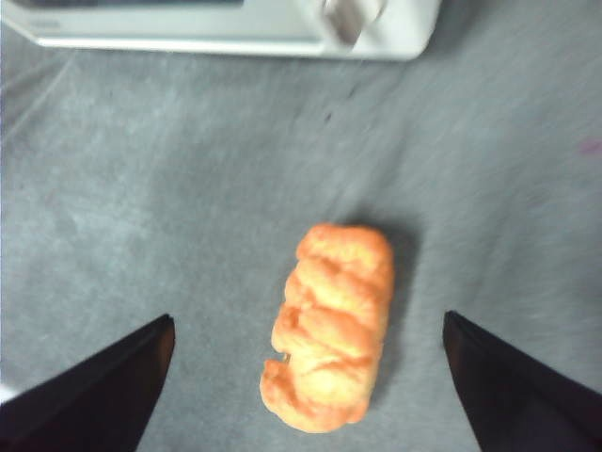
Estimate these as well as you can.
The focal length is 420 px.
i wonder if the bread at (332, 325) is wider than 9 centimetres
nope
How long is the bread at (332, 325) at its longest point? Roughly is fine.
about 4 inches
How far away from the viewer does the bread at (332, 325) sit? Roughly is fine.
about 8 inches
